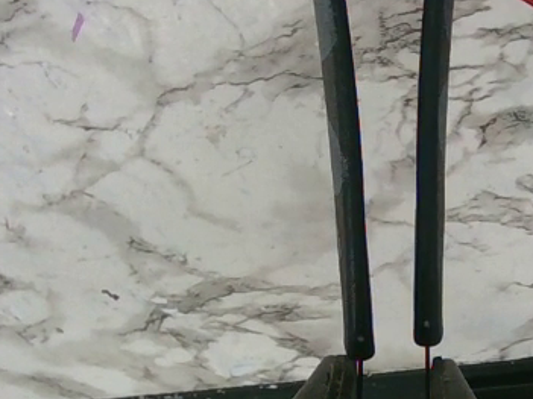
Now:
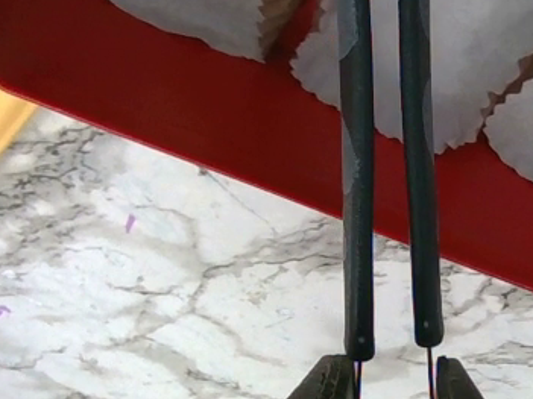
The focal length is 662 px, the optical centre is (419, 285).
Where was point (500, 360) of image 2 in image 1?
[471, 216]
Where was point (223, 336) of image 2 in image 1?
[174, 188]
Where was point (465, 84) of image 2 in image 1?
out of view
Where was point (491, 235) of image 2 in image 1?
out of view
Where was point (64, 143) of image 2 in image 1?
out of view
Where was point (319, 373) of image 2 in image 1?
on the gripper
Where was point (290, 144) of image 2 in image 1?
out of view
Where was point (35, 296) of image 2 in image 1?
out of view
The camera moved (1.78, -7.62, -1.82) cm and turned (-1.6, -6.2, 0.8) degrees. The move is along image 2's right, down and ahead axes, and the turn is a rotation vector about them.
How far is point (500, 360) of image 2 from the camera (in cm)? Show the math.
Same point in image 1: (471, 216)
Lens distortion: small
With the camera's turn undone = (471, 216) rotated by (1.6, 6.2, -0.8) degrees = (543, 195)
Parallax in y = 195 − 360 = -165 px
Pixels from centre = 195 − 285 = -90 px
Depth = (focal length × move down − pixels from centre × move ahead) / parallax = (662 × (-7.62) − (-90) × (-1.82)) / (-165) = (-5044.44 − 163.8) / (-165) = -5208.24 / (-165) = 31.6 cm
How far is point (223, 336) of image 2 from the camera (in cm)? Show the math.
Same point in image 1: (174, 188)
Lens distortion: small
With the camera's turn undone = (174, 188) rotated by (1.6, 6.2, -0.8) degrees = (250, 175)
Parallax in y = 175 − 336 = -161 px
Pixels from centre = 175 − 285 = -110 px
Depth = (focal length × move down − pixels from centre × move ahead) / parallax = (662 × (-7.62) − (-110) × (-1.82)) / (-161) = (-5044.44 − 200.2) / (-161) = -5244.64 / (-161) = 32.6 cm
